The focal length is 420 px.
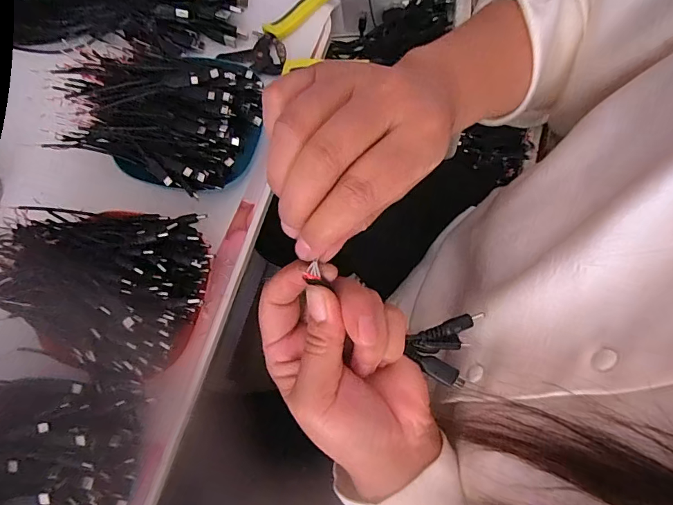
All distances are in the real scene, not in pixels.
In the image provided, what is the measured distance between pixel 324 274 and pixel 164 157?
229 mm

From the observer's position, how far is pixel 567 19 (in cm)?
28.0

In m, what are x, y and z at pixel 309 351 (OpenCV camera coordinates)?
(-0.013, 0.049, 0.204)

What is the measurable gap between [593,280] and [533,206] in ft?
0.208

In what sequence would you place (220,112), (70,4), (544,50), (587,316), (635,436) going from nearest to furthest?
(635,436), (587,316), (544,50), (220,112), (70,4)

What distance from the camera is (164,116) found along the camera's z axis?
0.356m

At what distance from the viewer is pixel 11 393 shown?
1.067 feet

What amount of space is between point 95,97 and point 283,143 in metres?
0.289

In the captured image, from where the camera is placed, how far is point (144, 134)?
361mm

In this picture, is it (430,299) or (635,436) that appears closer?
(635,436)

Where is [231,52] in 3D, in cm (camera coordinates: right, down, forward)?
(-11.4, -21.6, 45.1)

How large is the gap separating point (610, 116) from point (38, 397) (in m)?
0.432

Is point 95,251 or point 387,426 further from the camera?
point 95,251

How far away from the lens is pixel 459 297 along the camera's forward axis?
0.290 metres

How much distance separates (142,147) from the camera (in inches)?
14.28

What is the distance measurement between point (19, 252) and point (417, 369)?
0.310 metres

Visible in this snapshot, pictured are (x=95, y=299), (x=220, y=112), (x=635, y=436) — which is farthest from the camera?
(x=220, y=112)

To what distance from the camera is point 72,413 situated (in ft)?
1.006

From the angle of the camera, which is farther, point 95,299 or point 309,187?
point 95,299

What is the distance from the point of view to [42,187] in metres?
0.420

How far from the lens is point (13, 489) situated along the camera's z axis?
27.9 cm

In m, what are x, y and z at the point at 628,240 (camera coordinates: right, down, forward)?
(0.131, -0.005, 0.187)

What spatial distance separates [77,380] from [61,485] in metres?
0.080
